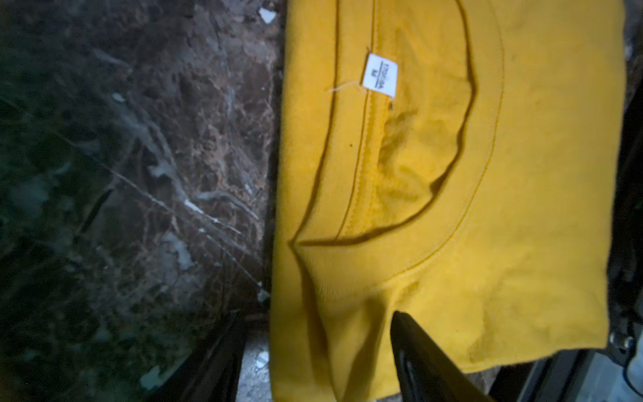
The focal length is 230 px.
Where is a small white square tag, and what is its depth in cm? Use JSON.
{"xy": [380, 73], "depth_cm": 10.1}
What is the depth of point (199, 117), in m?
0.09
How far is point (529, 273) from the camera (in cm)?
13.1
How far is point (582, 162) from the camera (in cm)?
14.0
